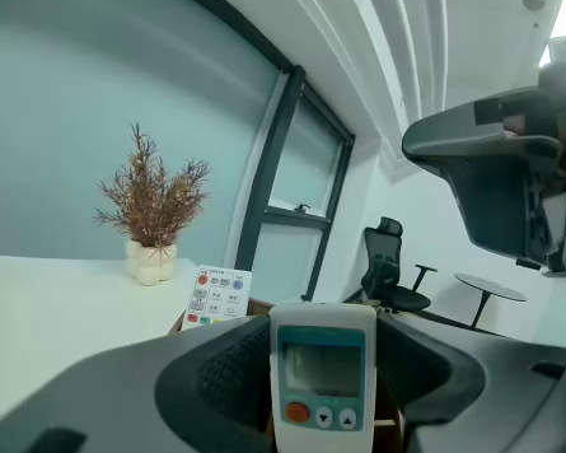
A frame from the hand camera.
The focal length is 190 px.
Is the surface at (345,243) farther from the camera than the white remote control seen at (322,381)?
Yes.
